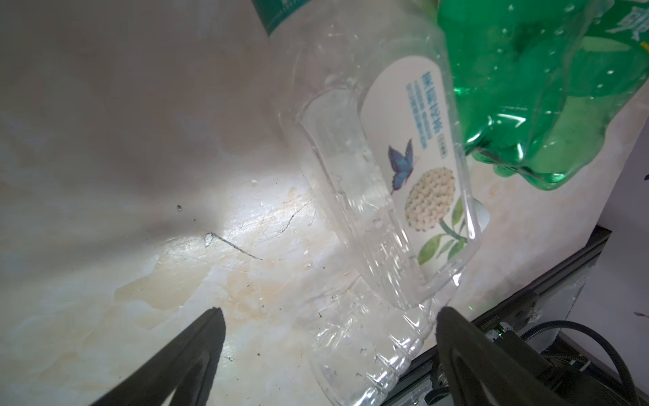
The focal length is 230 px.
in the picture how much farther away pixel 315,347 is than pixel 342,90
I need it in centimetres.
Answer: 12.1
in the picture how much farther away pixel 173,300 is than pixel 218,351
I need it in centimetres.
Answer: 3.0
How far is pixel 160,201 from me, looking through this camera? I need it in centimetres.
Answer: 10.4
Is the separation between pixel 255,164 and the camera under 6 cm? (Y/N)
Answer: N
how far is pixel 160,201 from pixel 218,351 in real life
I need it in centimetres.
Answer: 6.6
Estimate the camera's range to pixel 77,378. I need it in centimetres.
Answer: 11.8
